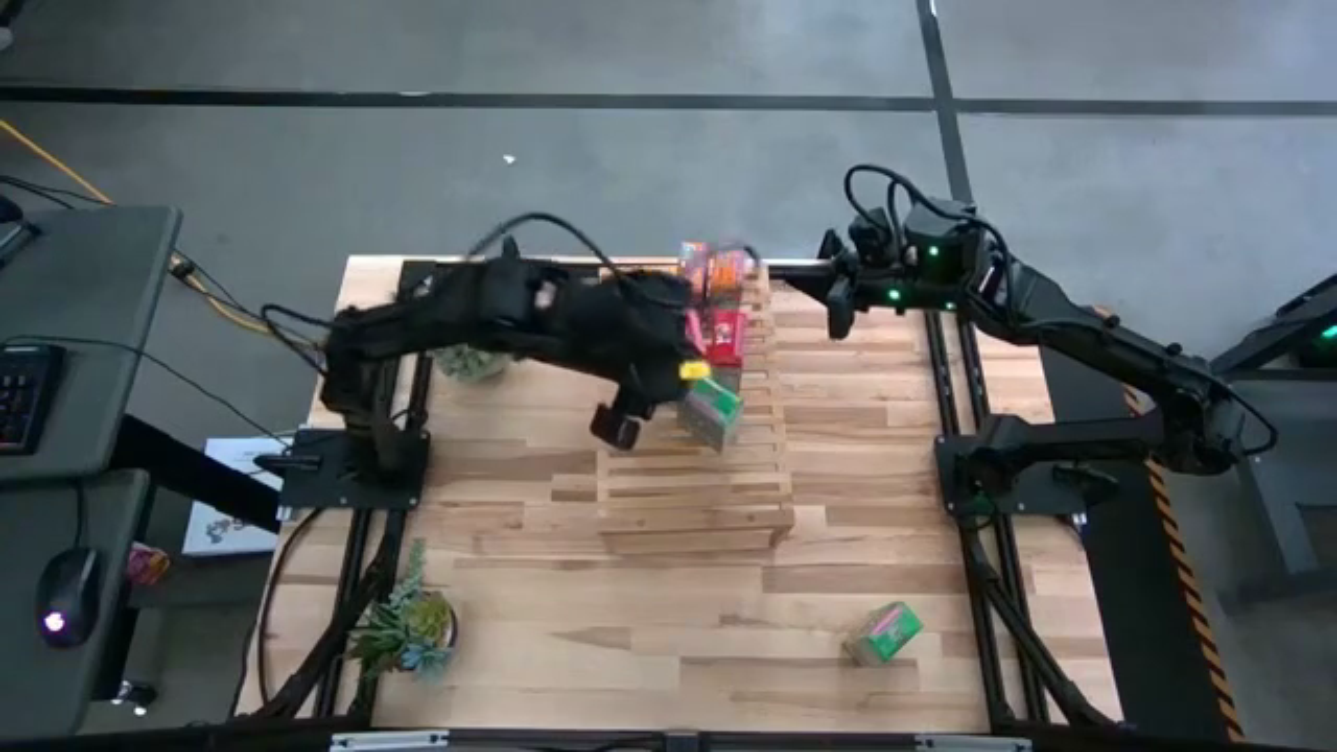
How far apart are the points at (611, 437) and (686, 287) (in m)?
0.167
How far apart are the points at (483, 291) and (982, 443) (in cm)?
70.9
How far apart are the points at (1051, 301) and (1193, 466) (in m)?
0.230
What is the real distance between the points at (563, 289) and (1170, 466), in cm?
67.6
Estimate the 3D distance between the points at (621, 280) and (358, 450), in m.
0.541
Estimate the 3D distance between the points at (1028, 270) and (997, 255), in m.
0.036
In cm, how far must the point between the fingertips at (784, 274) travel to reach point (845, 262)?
7.5
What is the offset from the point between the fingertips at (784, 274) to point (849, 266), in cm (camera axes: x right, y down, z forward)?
7.1, -0.5, -3.2
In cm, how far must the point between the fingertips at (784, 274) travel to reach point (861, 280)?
10.3
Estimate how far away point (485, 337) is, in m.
0.536
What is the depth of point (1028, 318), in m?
0.669
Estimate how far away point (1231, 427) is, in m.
0.675
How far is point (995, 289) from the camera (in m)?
0.689
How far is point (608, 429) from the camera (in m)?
0.671
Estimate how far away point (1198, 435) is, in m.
0.658
